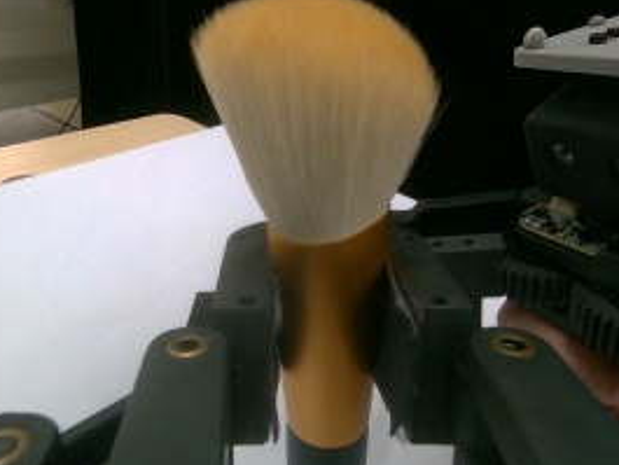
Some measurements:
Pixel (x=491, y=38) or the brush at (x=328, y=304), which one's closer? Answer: The brush at (x=328, y=304) is closest.
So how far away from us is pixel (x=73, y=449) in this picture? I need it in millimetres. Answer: It's 62 mm away.
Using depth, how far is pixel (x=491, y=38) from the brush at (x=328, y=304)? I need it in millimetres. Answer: Roughly 918 mm in a straight line.
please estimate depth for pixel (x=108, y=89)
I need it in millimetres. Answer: About 1317 mm from the camera.
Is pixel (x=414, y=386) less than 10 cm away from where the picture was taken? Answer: Yes
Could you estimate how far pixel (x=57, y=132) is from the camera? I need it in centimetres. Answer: Around 185.3 cm.
